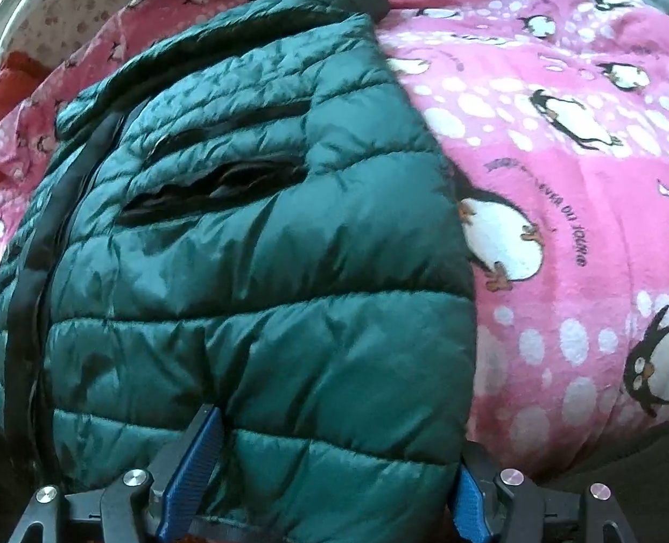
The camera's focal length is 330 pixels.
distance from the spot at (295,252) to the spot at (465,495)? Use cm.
about 8.5 cm
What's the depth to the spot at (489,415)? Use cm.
about 10.3 cm
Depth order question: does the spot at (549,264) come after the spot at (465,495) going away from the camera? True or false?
true
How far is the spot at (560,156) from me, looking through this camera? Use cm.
about 12.4 cm
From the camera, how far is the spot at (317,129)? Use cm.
about 12.7 cm
